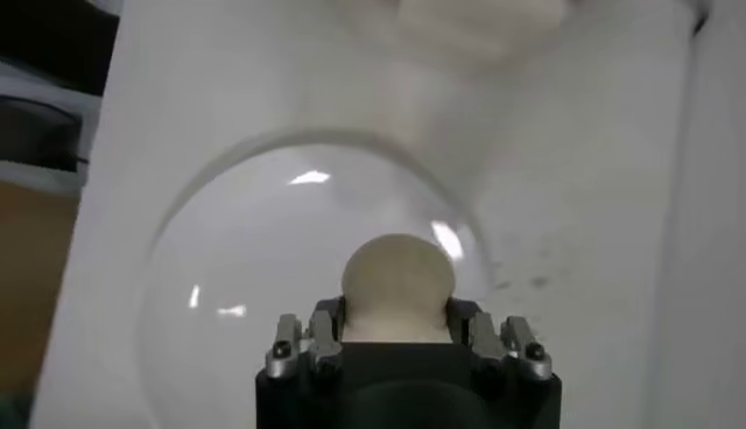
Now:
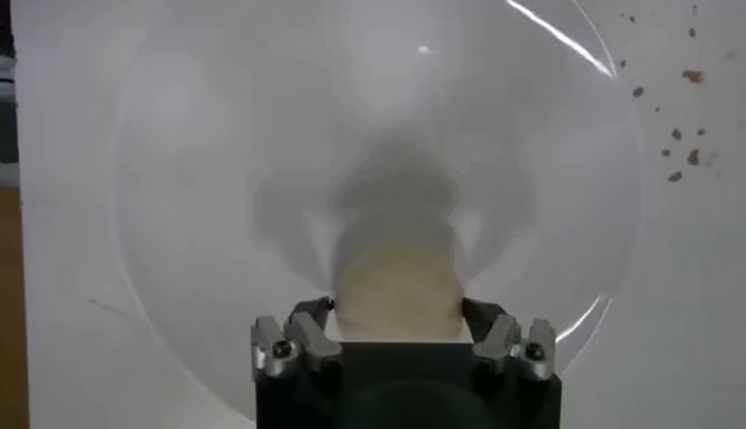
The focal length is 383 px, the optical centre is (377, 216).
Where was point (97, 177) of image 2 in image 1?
[122, 274]
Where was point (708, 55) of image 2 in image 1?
[547, 272]
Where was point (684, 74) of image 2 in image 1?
[531, 281]
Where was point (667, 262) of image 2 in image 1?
hidden
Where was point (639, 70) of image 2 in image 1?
[504, 273]
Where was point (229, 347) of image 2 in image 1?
[188, 413]
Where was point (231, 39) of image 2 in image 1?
[242, 205]
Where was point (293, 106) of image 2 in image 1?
[273, 254]
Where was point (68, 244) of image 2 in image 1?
[88, 317]
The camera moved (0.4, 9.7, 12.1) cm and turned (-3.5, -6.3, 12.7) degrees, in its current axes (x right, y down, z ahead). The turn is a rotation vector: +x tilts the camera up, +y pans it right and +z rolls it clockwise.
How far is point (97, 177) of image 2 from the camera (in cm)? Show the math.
In image 1: (122, 274)
Lens distortion: small
With the camera's turn undone = (122, 274) rotated by (3.5, 6.3, -12.7) degrees = (196, 294)
Parallax in y = 294 - 177 = 117 px
Pixels from centre = 294 - 216 = 78 px
Depth = (focal length · move down - pixels from centre · move ahead) / parallax = (383 · 9.7 - 78 · 12.1) / 117 = (3715.1 - 943.8) / 117 = 2771.3 / 117 = 23.7 cm
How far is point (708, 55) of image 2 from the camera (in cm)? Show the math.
In image 1: (547, 272)
Lens distortion: small
With the camera's turn undone = (547, 272) rotated by (3.5, 6.3, -12.7) degrees = (605, 205)
Parallax in y = 205 - 55 = 150 px
Pixels from centre = 205 - 216 = -11 px
Depth = (focal length · move down - pixels from centre · move ahead) / parallax = (383 · 9.7 - (-11) · 12.1) / 150 = (3715.1 - (-133.1)) / 150 = 3848.2 / 150 = 25.7 cm
